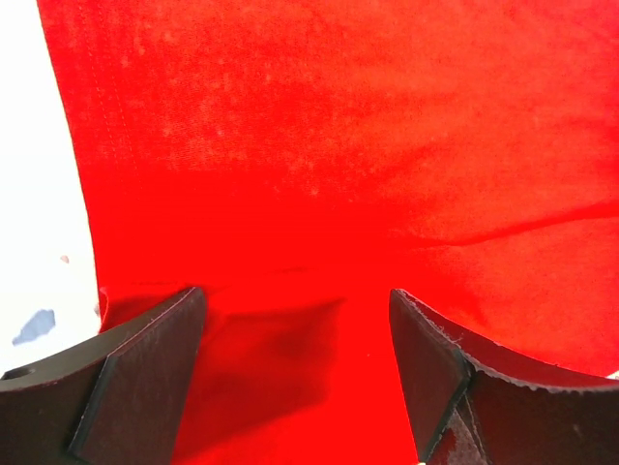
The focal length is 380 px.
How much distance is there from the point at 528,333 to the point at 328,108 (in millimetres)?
159

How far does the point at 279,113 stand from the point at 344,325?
0.311 feet

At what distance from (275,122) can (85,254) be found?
0.287ft

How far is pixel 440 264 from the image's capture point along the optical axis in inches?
7.04

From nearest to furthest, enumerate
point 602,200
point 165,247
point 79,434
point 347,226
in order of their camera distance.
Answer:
point 79,434
point 165,247
point 347,226
point 602,200

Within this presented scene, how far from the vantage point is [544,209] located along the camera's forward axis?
20.4cm

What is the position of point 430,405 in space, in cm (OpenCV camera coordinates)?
(3.0, 4.5, 9.9)

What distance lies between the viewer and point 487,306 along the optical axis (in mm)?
190

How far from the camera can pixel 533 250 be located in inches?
7.96

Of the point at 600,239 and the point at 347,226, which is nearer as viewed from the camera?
the point at 347,226

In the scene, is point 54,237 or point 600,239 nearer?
point 54,237

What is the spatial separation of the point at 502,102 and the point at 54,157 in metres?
0.201

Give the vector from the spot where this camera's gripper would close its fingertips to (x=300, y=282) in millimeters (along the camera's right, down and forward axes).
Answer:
(2, -5, 11)

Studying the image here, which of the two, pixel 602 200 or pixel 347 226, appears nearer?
pixel 347 226

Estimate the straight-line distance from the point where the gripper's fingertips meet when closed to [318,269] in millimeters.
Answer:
19

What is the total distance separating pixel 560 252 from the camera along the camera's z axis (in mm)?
209

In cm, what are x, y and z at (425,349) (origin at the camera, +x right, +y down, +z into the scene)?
(3.0, 3.1, 10.3)

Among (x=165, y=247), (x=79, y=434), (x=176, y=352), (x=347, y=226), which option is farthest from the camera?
(x=347, y=226)

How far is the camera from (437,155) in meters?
0.177

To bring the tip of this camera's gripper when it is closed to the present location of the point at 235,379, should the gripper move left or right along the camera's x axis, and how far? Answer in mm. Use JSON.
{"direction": "left", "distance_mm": 25}

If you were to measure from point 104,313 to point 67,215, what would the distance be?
3.8cm

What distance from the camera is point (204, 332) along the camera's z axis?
14.9 centimetres

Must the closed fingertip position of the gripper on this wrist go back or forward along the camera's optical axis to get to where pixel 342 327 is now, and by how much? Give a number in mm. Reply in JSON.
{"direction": "forward", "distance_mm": 19}

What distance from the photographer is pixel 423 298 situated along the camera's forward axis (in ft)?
0.582

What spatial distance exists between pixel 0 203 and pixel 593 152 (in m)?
0.282

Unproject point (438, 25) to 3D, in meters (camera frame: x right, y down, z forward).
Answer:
(0.057, -0.097, 0.173)

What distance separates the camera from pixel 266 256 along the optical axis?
15.3 cm
